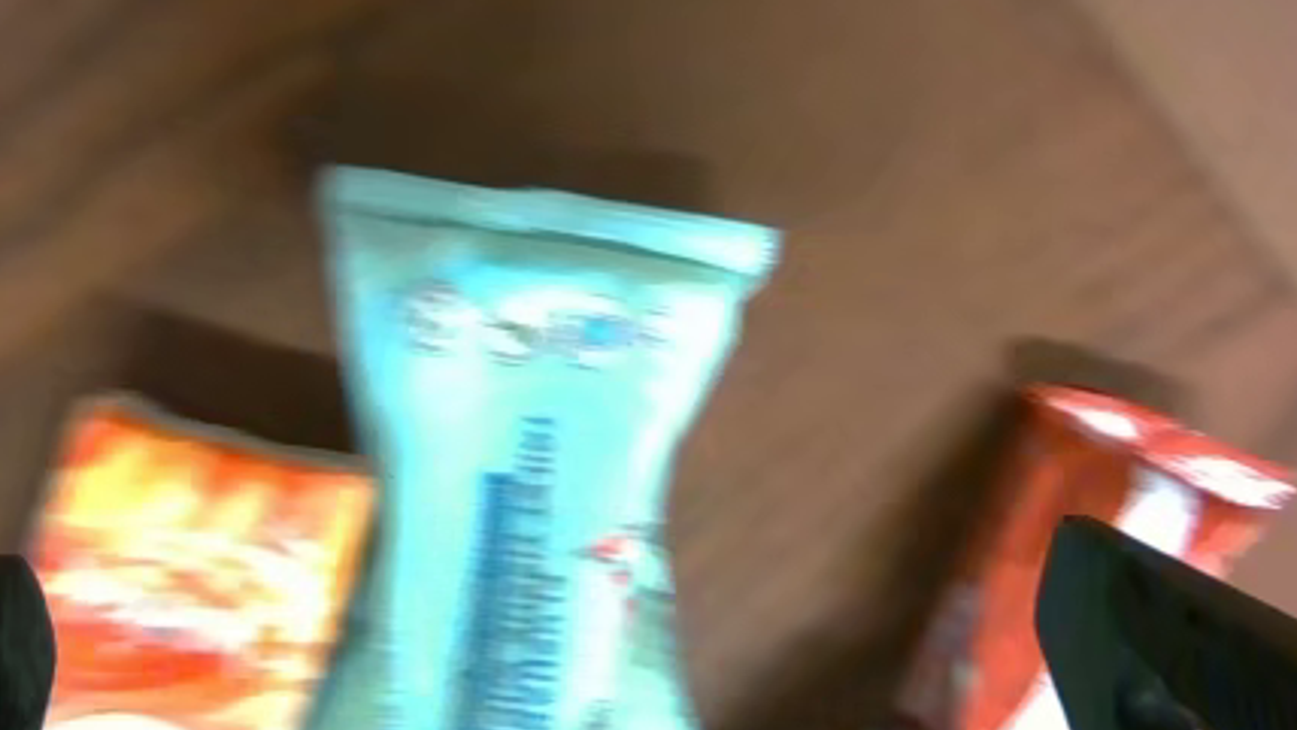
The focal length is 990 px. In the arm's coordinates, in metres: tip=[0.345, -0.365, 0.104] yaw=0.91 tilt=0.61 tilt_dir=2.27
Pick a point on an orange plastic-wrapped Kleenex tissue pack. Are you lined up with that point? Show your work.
Orange plastic-wrapped Kleenex tissue pack: at (204, 525)
Spot straight below the gripper: (452, 538)
Error right in the picture ≈ -0.042 m
Error up in the picture ≈ 0.003 m
Picture right, in the arm's axes = (cos(yaw), sin(yaw)) = (cos(0.91), sin(0.91)) = (0.614, 0.790)
Picture up, in the arm's axes = (-sin(yaw), cos(yaw)) = (-0.790, 0.614)
Move = error right × picture right + error up × picture up = -0.042 × (0.614, 0.790) + 0.003 × (-0.790, 0.614) = (-0.028, -0.031) m
Goal = tip + move = (0.345, -0.365) + (-0.028, -0.031) = (0.317, -0.396) m
Distance to move = √((-0.028)² + (-0.031)²) = 0.042 m
Lined up (within 0.02 m)? 0.042 ≥ 0.02, so no
